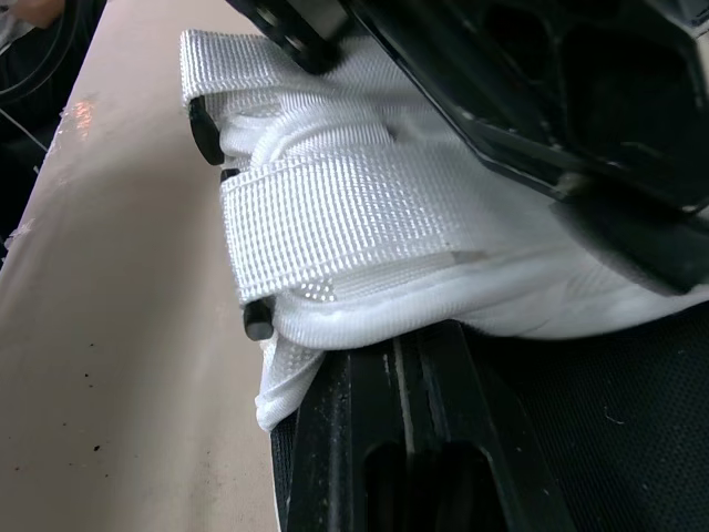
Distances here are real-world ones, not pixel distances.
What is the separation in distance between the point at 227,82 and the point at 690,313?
0.344ft

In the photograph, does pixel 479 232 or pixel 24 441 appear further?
pixel 24 441

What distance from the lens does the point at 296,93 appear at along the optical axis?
0.09 m

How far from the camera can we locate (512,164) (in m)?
0.06

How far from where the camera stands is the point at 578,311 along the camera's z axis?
0.261 ft

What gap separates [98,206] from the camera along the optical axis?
20.1 centimetres

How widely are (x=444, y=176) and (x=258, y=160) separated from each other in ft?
0.12

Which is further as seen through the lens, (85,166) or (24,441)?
(85,166)

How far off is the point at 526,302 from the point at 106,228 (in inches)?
7.14

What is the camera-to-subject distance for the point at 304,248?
0.07 metres

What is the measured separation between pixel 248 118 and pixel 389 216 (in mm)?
47

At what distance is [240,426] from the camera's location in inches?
4.60

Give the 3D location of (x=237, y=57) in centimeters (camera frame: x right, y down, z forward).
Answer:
(-2.6, -4.6, 9.4)

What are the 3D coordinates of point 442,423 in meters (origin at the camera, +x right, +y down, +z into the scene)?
(0.011, 0.020, 0.057)

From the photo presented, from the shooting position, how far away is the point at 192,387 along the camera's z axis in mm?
129

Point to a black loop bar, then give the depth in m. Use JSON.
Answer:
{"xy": [205, 129], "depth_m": 0.100}

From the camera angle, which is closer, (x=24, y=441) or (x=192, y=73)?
(x=192, y=73)

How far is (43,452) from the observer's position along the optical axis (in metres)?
0.13
